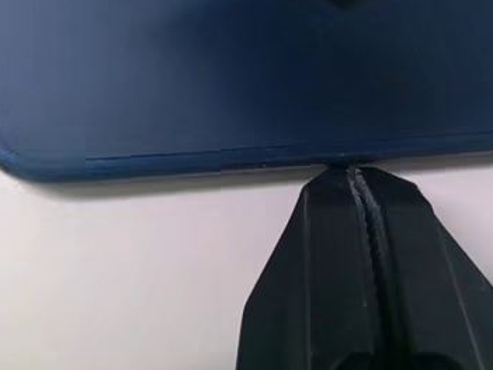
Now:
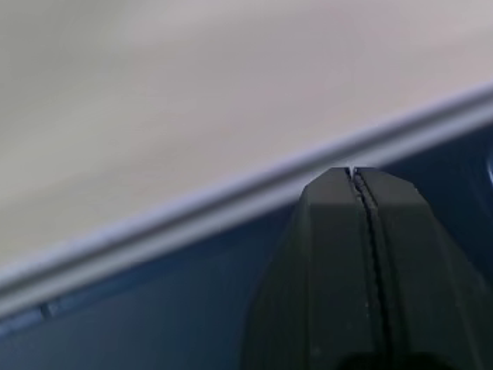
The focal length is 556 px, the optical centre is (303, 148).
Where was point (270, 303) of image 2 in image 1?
on the gripper
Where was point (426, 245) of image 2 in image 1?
on the gripper
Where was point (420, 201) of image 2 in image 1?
on the gripper
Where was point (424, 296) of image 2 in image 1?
on the gripper
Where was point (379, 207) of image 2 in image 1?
on the gripper
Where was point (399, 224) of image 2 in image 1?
on the gripper
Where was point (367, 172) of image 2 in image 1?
on the gripper
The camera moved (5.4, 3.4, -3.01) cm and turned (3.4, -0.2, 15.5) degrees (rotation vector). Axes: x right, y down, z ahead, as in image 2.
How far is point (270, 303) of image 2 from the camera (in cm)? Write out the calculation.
In image 1: it moves with the camera, so can't triangulate
Depth ≈ 6.6 cm
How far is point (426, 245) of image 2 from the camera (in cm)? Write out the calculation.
In image 1: it moves with the camera, so can't triangulate
Depth ≈ 7.1 cm
